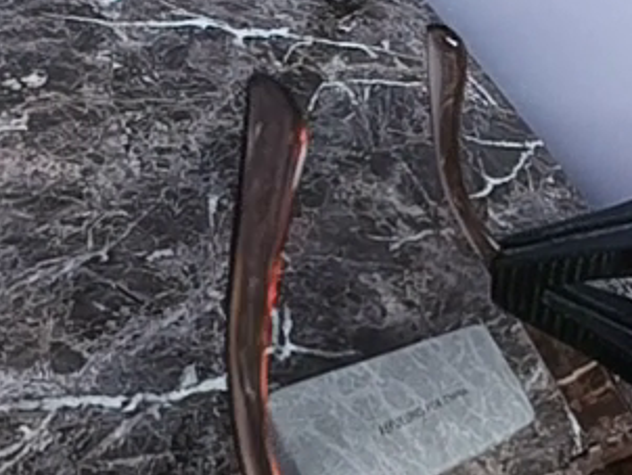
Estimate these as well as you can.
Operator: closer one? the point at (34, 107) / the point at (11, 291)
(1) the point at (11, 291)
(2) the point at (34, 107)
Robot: (1) the point at (11, 291)
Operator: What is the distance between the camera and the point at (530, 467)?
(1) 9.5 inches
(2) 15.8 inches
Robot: (2) 15.8 inches
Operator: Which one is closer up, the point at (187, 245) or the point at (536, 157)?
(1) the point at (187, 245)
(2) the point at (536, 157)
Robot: (1) the point at (187, 245)
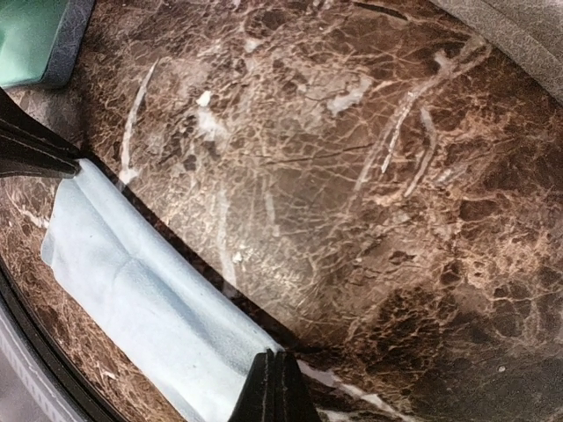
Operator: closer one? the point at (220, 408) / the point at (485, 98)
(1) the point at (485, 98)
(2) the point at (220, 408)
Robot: (1) the point at (485, 98)
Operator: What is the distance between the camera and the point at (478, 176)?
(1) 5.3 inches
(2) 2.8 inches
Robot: (2) 2.8 inches
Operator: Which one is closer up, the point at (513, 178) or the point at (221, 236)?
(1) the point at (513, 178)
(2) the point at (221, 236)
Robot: (1) the point at (513, 178)
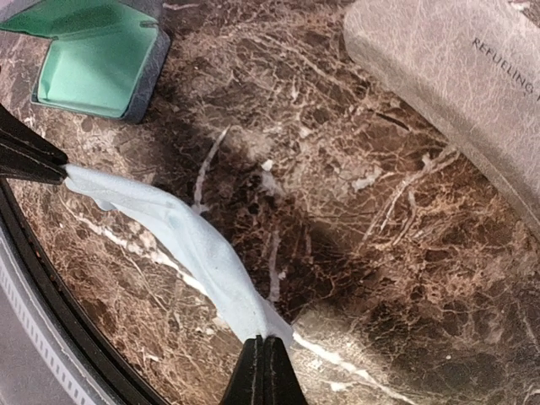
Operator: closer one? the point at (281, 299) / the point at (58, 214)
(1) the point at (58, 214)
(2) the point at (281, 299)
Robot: (2) the point at (281, 299)
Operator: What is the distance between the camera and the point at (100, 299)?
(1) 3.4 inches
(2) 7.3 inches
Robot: (2) 7.3 inches
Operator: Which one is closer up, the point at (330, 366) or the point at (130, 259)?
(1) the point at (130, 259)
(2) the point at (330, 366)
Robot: (2) the point at (330, 366)
